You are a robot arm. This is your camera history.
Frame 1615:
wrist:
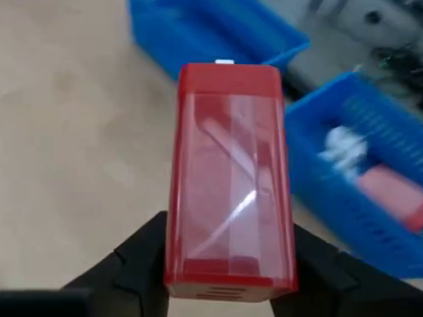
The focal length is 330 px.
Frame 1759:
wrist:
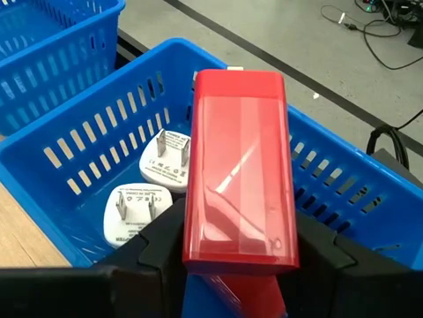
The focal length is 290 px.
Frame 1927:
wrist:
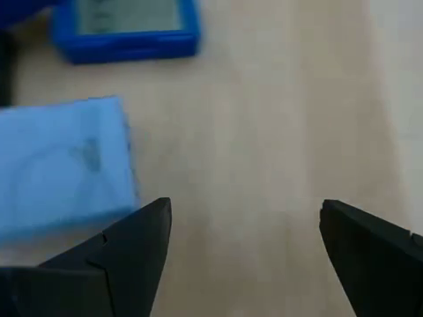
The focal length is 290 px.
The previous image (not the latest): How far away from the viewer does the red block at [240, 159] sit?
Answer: 0.069m
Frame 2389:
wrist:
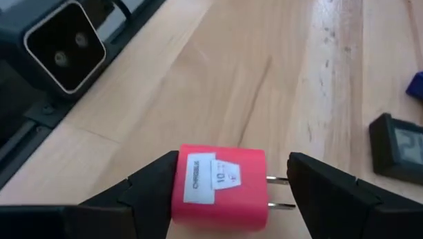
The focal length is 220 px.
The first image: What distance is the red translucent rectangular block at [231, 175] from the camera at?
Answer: 0.071m
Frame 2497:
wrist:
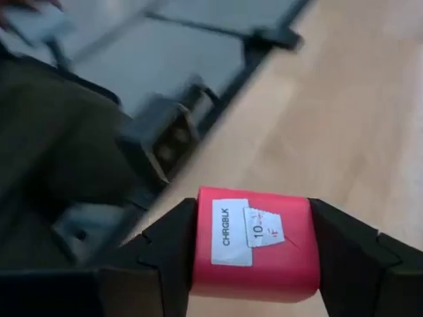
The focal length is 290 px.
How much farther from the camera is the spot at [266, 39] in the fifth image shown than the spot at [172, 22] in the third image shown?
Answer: 0.164m
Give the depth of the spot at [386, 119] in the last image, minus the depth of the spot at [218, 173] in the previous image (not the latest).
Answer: 0.124m
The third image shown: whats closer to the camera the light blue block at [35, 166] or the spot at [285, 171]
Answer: the light blue block at [35, 166]
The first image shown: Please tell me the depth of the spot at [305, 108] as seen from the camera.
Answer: 0.261m
